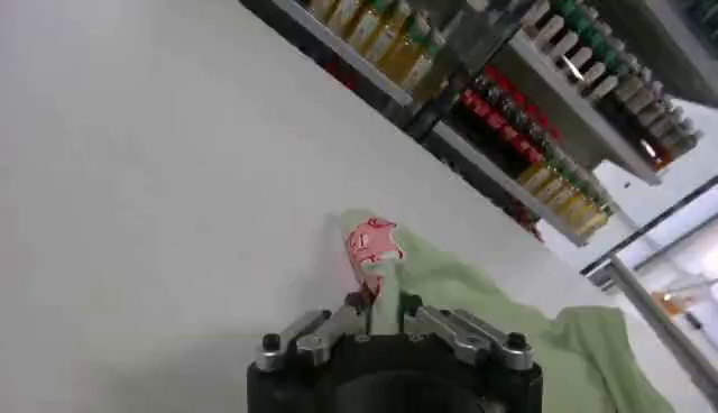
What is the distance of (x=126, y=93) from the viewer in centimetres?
21.5

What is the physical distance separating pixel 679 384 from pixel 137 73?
2.862 feet

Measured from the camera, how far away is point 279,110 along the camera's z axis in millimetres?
336

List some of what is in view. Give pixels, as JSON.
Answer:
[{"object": "polo shirt", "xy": [505, 319]}, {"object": "red-and-white printed graphic", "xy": [370, 244]}]

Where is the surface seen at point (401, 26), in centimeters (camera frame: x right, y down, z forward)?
(12.9, -58.2, 116.1)

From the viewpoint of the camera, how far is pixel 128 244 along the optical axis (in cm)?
15.4

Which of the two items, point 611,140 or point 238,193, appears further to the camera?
point 611,140

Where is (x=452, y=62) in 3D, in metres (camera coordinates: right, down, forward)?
(0.290, -0.467, 1.156)

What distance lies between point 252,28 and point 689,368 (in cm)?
142.6

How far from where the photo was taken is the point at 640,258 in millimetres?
2416

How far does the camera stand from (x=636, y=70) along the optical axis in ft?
4.129

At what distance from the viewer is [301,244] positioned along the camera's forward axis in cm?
22.7

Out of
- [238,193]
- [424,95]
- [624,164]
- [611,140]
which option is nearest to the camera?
[238,193]

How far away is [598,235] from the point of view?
2.322 metres

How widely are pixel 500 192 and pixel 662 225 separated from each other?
1377 millimetres

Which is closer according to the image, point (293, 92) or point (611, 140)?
point (293, 92)

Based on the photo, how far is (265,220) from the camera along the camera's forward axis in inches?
8.63

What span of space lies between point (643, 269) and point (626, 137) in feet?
4.859
